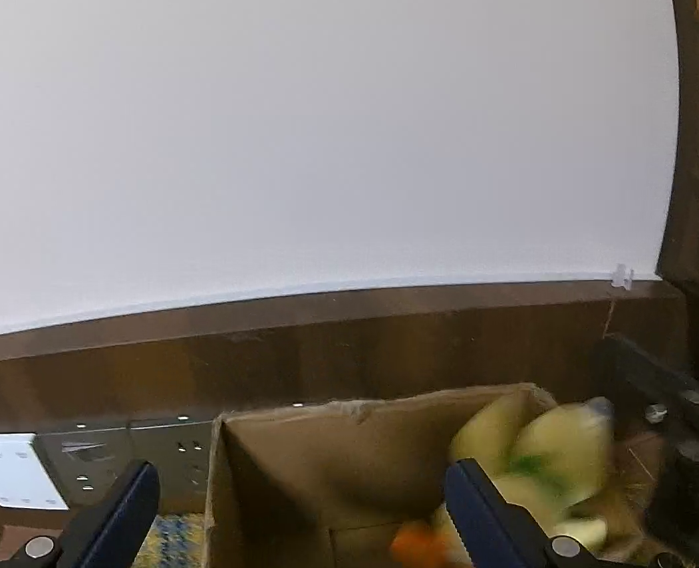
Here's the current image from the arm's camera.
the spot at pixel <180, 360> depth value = 245 millimeters.
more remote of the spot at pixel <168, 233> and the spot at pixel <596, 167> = The spot at pixel <596, 167>.
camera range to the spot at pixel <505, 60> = 265 millimeters.
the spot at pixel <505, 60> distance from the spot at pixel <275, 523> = 405 millimeters.
